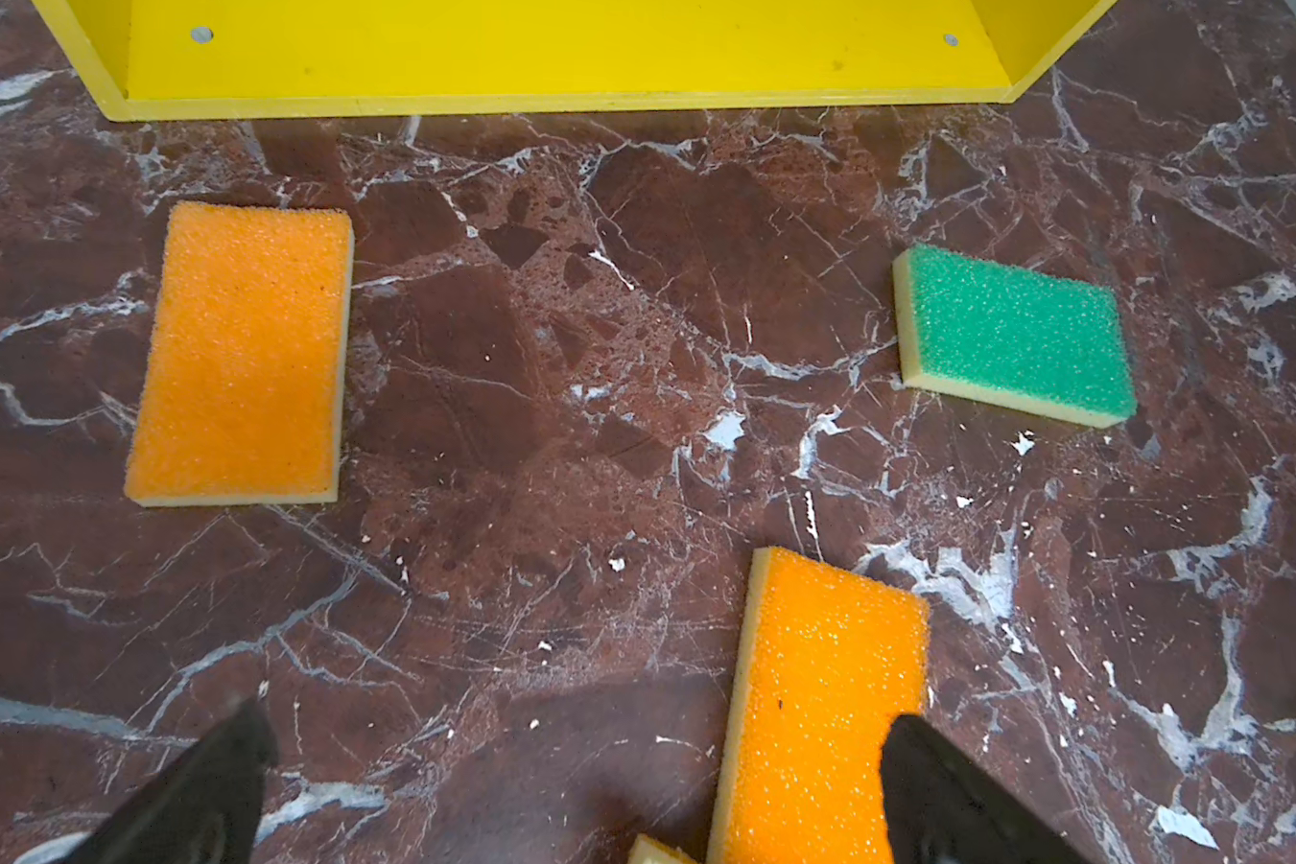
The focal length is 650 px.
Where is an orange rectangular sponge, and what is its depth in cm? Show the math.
Pixel: (238, 439)
Edges: (230, 503), (249, 208)
Apparent span = sqrt((249 - 230)**2 + (503 - 208)**2) = 296 px
Physical span ~ 11.6 cm
Distance from the camera = focal length * physical span / apparent span = 650 * 11.6 / 296 = 25.5 cm
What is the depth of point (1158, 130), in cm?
42.9
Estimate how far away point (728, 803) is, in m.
0.229
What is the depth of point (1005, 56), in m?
0.401
